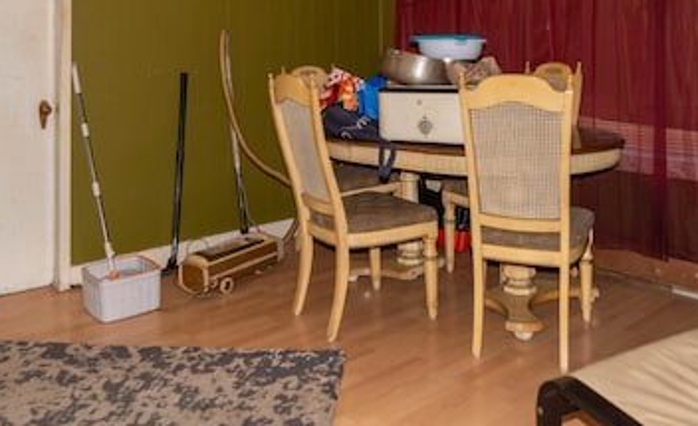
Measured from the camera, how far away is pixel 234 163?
446 cm

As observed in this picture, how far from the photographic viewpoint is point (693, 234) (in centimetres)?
369

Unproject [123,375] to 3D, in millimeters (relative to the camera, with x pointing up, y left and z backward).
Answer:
(-603, 837, -2761)

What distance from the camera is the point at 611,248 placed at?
4.04 meters

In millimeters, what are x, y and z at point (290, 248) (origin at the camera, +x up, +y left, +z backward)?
(-222, 370, -4681)

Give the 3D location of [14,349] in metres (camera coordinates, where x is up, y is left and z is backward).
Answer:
(-0.56, 1.36, -3.01)

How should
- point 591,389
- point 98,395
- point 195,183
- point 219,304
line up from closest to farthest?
point 591,389 → point 98,395 → point 219,304 → point 195,183

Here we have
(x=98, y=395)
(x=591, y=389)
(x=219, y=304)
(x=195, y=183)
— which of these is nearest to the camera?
(x=591, y=389)

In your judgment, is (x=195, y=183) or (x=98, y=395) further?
(x=195, y=183)

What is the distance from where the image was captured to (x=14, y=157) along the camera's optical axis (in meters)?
3.70

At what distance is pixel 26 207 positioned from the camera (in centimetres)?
378

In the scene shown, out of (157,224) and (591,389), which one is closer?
(591,389)

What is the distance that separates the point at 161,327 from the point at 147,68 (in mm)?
1530

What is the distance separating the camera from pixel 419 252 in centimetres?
405

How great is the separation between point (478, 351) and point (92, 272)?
1.78m

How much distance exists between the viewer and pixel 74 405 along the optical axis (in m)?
2.52

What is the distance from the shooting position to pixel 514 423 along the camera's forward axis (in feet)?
7.94

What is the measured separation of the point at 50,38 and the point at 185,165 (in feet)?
3.29

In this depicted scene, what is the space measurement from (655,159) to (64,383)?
9.53 feet

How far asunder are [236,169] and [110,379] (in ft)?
6.32

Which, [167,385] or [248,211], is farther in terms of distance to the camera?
[248,211]

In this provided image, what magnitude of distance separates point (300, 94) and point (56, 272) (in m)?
1.79

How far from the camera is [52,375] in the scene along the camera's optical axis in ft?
9.06
